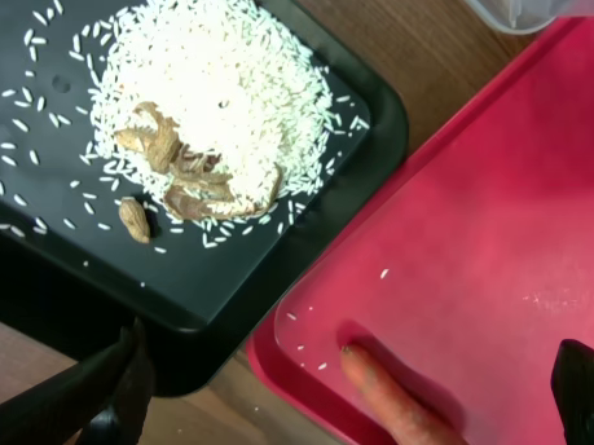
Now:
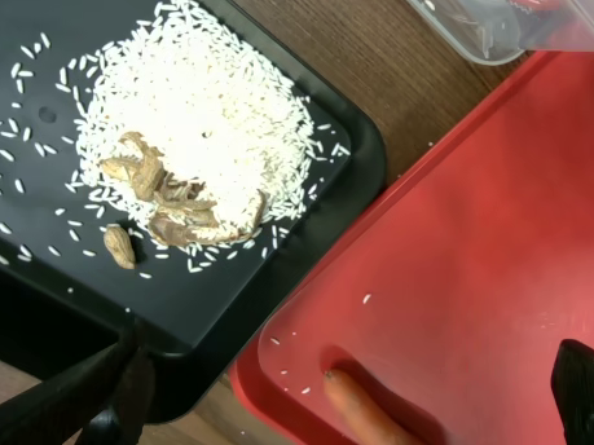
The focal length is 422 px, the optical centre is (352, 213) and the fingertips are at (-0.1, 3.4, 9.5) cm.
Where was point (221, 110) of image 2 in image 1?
[238, 79]
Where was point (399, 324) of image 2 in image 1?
[417, 299]
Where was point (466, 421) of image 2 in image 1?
[484, 398]
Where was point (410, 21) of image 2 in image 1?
out of view
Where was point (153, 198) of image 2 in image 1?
[168, 170]
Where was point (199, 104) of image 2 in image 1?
[216, 73]
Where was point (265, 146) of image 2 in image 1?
[283, 118]
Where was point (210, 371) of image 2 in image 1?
[225, 347]
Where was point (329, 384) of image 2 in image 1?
[346, 360]
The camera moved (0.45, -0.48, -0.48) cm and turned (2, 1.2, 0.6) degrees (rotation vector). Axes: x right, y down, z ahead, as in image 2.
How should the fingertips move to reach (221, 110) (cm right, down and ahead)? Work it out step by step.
Match in image 1: (238, 79)
Lens distortion: small
Without the rotation = (238, 79) rotated by (-2, -1.2, -0.6) degrees = (228, 96)
Parallax in y = 96 - 110 = -14 px
Pixels from centre = 96 - 213 = -117 px
Depth = (focal length * move down - pixels from centre * move ahead) / parallax = (422 * (-0.48) - (-117) * (-0.48)) / (-14) = (-202.56 - 56.16) / (-14) = -258.72 / (-14) = 18.5 cm
Right of the camera = (x - centre x) * depth / focal length = (221 - 352) * 18.5 / 422 = -5.7 cm
Down from the camera = (y - centre y) * depth / focal length = (110 - 213) * 18.5 / 422 = -4.5 cm
From the fingertips = (right, down, depth) - fingertips = (-5.7, -4.5, 18.5) - (-0.1, 3.4, 9.5) = (-5.6, -7.9, 9.0) cm
Would closing now pinch that exact spot? no
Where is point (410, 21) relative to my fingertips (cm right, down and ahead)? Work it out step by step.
Match in image 1: out of view, so can't triangulate
Estimated depth: about 20.3 cm
Right of the camera = (x - centre x) * depth / focal length = (410 - 352) * 20.3 / 422 = 2.8 cm
Down from the camera = (y - centre y) * depth / focal length = (21 - 213) * 20.3 / 422 = -9.2 cm
From the fingertips = (right, down, depth) - fingertips = (2.8, -9.2, 20.3) - (-0.1, 3.4, 9.5) = (2.9, -12.6, 10.8) cm
Would closing now pinch that exact spot? no
